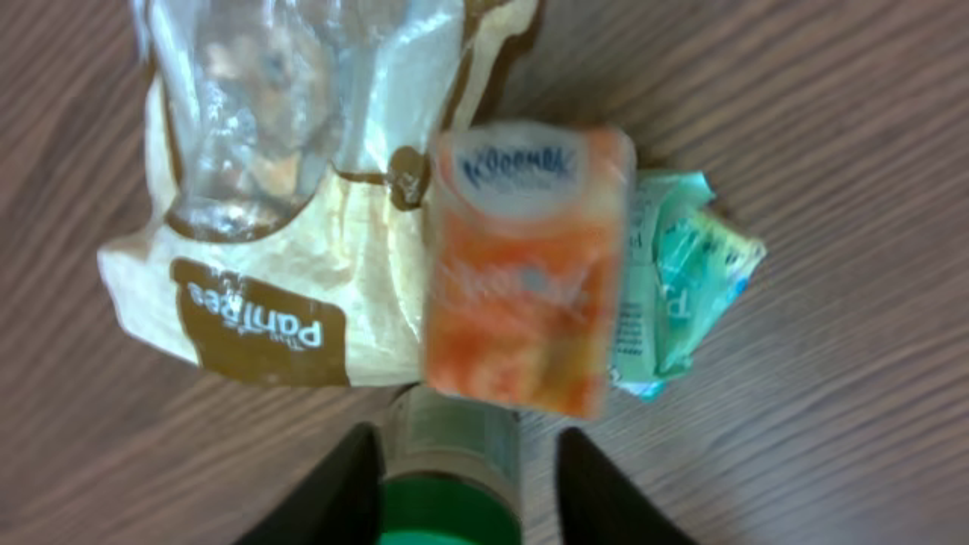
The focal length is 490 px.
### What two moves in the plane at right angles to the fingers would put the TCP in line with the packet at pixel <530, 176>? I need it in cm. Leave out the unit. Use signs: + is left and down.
-1.3, -3.9

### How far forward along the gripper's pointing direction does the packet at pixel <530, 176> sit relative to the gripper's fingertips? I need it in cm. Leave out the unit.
5.9

